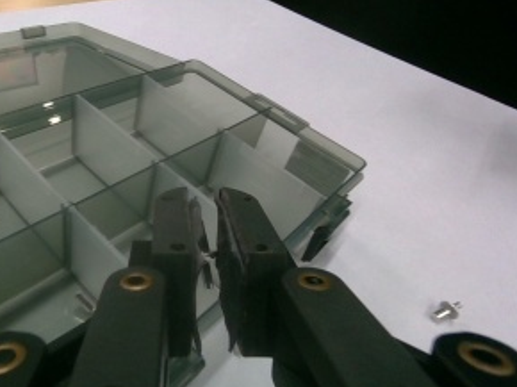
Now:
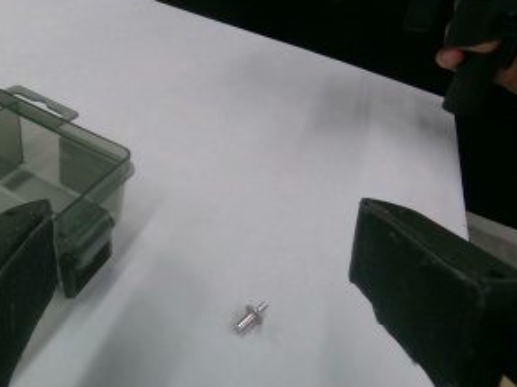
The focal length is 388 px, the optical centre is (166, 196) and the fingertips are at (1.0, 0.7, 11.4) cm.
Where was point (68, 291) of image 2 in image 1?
[306, 256]
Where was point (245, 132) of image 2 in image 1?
[424, 162]
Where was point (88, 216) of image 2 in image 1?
[338, 205]
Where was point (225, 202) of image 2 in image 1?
[412, 217]
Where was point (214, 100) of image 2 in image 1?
[393, 129]
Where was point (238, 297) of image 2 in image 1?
[432, 294]
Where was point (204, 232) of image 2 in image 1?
[397, 238]
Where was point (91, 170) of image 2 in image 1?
[320, 170]
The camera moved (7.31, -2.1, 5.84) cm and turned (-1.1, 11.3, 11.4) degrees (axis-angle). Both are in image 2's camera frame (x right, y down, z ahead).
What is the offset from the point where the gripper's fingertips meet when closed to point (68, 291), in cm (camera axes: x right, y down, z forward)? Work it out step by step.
Same point in image 1: (306, 256)
Lens distortion: small
Corrected for the turn = (306, 256) rotated by (1.1, -11.3, -11.4) degrees = (232, 226)
Shift in x = 232 - 68 = 164 px
Pixels from centre = 232 - 166 = 66 px
Depth = (focal length * move right - pixels from centre * move ahead) / shift = (388 * 7.31 - 66 * 5.84) / 164 = (2836.28 - 385.44) / 164 = 2450.84 / 164 = 14.9 cm
Right of the camera = (x - centre x) * depth / focal length = (68 - 166) * 14.9 / 388 = -3.8 cm
Down from the camera = (y - centre y) * depth / focal length = (291 - 196) * 14.9 / 388 = 3.6 cm
Offset = (right, down, depth) - fingertips = (-3.8, 3.6, 14.9) - (1.0, 0.7, 11.4) = (-4.8, 2.9, 3.5) cm
Between the fingers? no
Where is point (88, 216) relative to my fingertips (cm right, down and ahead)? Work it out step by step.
Same point in image 1: (338, 205)
Lens distortion: small
Corrected for the turn = (338, 205) rotated by (1.1, -11.3, -11.4) degrees = (251, 173)
Shift in x = 251 - 88 = 163 px
Pixels from centre = 251 - 166 = 85 px
Depth = (focal length * move right - pixels from centre * move ahead) / shift = (388 * 7.31 - 85 * 5.84) / 163 = (2836.28 - 496.4) / 163 = 2339.88 / 163 = 14.4 cm
Right of the camera = (x - centre x) * depth / focal length = (88 - 166) * 14.4 / 388 = -2.9 cm
Down from the camera = (y - centre y) * depth / focal length = (216 - 196) * 14.4 / 388 = 0.7 cm
Offset = (right, down, depth) - fingertips = (-2.9, 0.7, 14.4) - (1.0, 0.7, 11.4) = (-3.9, 0.0, 3.0) cm
Between the fingers? no
